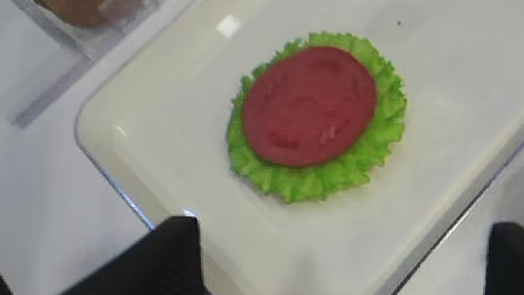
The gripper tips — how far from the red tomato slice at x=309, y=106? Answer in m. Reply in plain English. It measures 0.234 m.
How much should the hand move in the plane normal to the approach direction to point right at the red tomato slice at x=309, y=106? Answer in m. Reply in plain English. Move 0.024 m left and 0.050 m down.
